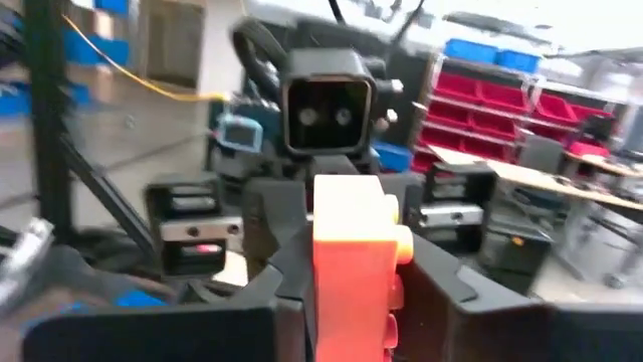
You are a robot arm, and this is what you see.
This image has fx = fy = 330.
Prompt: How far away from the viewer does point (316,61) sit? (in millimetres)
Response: 175 millimetres or so.

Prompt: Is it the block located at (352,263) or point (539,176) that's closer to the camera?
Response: Should be the block located at (352,263).

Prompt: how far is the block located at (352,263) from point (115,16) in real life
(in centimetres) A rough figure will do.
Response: It comes to 504 centimetres.

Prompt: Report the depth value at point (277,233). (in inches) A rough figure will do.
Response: Approximately 6 inches.

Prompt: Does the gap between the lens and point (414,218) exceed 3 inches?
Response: Yes.

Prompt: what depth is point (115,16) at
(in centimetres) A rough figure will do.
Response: Point (115,16) sits about 392 centimetres away.

